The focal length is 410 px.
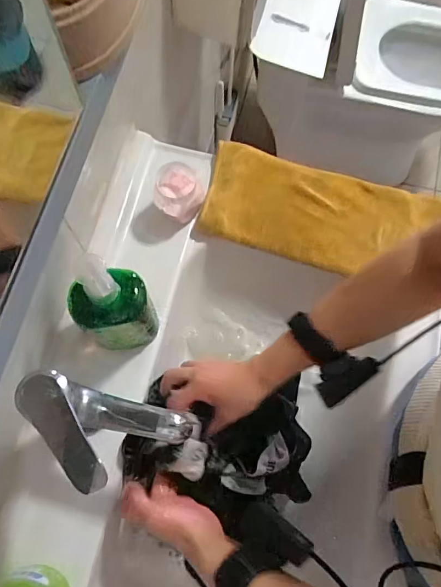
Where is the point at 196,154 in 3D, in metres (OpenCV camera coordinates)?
(-0.036, -0.196, 0.644)

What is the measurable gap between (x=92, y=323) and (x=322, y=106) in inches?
54.91

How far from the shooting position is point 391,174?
72.04 inches

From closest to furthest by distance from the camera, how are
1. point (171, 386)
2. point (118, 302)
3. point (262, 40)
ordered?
point (118, 302)
point (171, 386)
point (262, 40)

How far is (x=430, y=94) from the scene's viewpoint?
120.0 centimetres

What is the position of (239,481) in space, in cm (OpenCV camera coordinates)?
(2.5, 25.3, 52.3)

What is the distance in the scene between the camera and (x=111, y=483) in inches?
18.48

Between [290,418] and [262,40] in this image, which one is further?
[262,40]

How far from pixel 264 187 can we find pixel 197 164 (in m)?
0.105

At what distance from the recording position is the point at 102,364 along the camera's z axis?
0.525 metres

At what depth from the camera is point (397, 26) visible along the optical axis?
1.279 metres

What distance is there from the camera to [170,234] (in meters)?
0.596

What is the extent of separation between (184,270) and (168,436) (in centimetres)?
29.1

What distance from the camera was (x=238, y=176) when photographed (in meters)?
0.612

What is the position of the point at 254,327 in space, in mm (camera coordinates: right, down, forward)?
(53, 56, 642)

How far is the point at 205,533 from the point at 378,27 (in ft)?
4.480

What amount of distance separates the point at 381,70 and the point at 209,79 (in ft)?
1.579

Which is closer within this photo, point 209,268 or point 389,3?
point 209,268

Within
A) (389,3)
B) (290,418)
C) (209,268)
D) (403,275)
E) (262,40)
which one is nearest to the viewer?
(403,275)

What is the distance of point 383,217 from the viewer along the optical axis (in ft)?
1.938

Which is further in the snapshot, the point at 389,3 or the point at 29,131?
the point at 389,3

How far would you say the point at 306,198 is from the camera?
0.609 meters

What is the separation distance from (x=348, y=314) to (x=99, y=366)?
31.2cm
